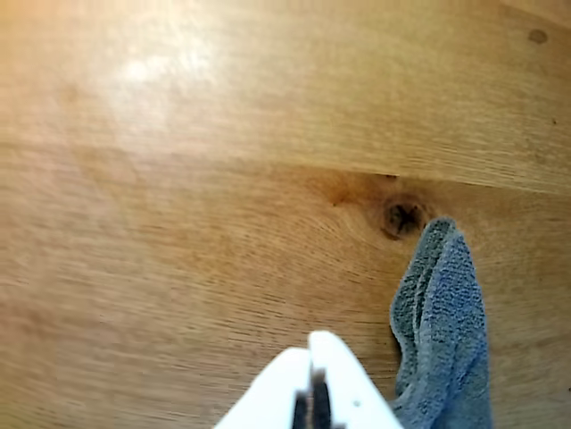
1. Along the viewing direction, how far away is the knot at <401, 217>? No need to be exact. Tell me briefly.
Roughly 0.14 meters.
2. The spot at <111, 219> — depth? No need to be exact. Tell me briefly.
0.13 meters or so.
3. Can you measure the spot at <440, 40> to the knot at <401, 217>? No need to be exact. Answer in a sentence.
It's about 0.09 meters.
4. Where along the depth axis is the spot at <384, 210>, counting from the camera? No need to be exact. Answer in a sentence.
It's about 0.14 meters away.
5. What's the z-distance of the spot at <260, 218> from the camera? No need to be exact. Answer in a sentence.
The spot at <260, 218> sits about 0.14 meters away.
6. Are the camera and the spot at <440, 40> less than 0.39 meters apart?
yes
